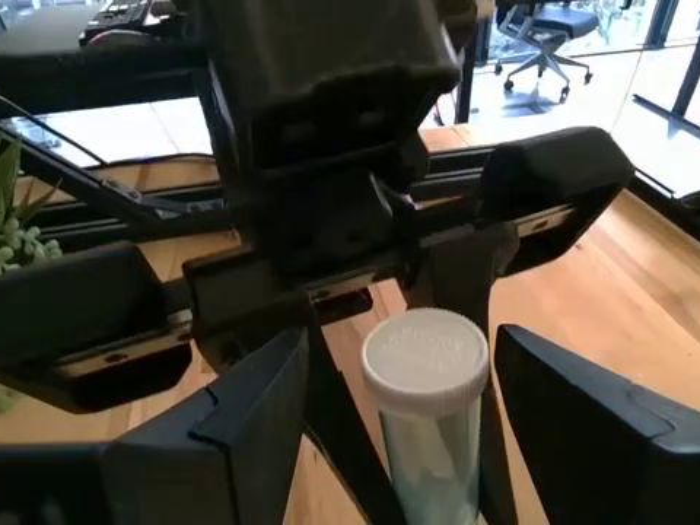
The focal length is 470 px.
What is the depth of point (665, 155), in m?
2.45
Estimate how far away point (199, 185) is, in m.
0.52
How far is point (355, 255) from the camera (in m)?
0.14
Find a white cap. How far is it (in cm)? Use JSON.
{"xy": [425, 349], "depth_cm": 10.0}
